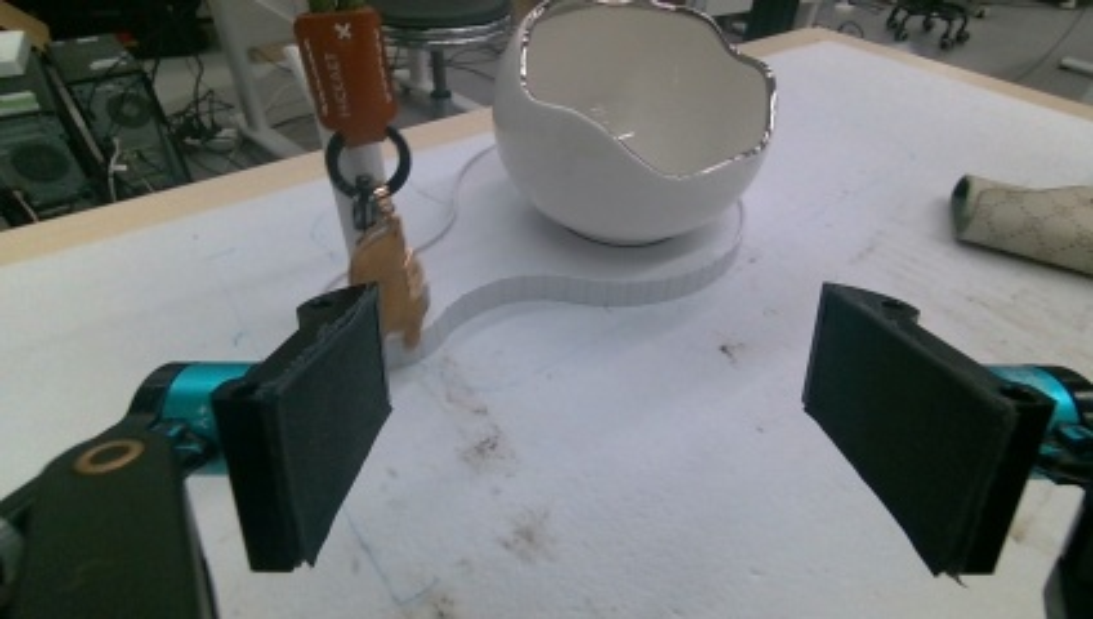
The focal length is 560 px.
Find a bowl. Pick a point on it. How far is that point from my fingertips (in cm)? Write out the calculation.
Where the fingertips would meet: at (594, 346), depth ≈ 11.4 cm
Bowl: at (635, 101), depth ≈ 32.1 cm
Forward = object depth − fingertip depth = 32.1 − 11.4 = 20.7 cm
Right of the fingertips ≈ 4.1 cm
Down from the fingertips ≈ -12.7 cm
Total distance = √(forward² + right² + down²) = √(20.7² + 4.1² + (-12.7)²) = 24.6 cm
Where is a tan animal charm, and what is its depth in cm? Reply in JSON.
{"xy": [385, 264], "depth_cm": 20.2}
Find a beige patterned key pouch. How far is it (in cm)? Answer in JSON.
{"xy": [1029, 223], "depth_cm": 30.9}
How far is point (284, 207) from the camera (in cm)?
32.8
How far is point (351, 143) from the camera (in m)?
0.179
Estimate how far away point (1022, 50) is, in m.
2.184
